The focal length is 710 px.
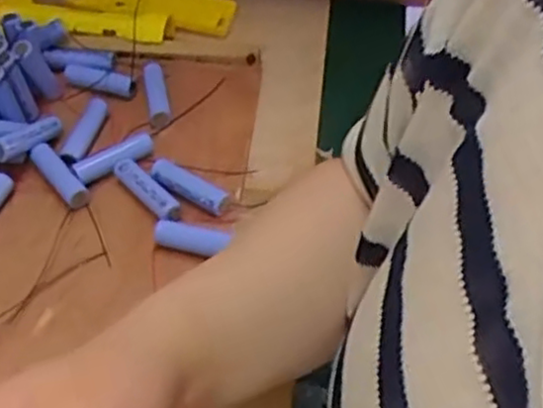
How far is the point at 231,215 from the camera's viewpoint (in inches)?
20.65

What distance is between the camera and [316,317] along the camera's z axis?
14.18 inches

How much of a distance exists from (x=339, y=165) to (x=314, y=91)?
215 mm

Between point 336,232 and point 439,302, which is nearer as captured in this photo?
point 439,302

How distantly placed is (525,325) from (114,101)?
45.0 cm

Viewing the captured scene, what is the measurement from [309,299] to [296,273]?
14 mm

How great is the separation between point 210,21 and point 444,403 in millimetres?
511

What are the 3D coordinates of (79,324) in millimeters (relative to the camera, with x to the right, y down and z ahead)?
(-130, 82, 475)

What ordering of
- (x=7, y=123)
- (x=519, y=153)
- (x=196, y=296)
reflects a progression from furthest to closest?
(x=7, y=123) → (x=196, y=296) → (x=519, y=153)

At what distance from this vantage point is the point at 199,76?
62.1 cm

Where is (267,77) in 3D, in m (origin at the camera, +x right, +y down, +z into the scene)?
(-0.004, -0.112, 0.628)

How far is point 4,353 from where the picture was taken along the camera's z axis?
450 millimetres

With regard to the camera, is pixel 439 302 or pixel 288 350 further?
pixel 288 350

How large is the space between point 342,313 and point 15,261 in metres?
0.26

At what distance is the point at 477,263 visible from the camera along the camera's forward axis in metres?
0.24

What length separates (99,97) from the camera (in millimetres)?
591

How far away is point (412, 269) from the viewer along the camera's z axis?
27.3 centimetres

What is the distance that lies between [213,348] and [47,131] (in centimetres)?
31.4

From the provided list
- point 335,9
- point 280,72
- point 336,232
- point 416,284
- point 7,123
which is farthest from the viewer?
point 335,9

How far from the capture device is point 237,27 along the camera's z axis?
671mm

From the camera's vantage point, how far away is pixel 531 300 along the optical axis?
0.714ft

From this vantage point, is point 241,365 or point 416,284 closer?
point 416,284

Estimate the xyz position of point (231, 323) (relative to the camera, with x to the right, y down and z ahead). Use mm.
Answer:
(-18, 54, 326)
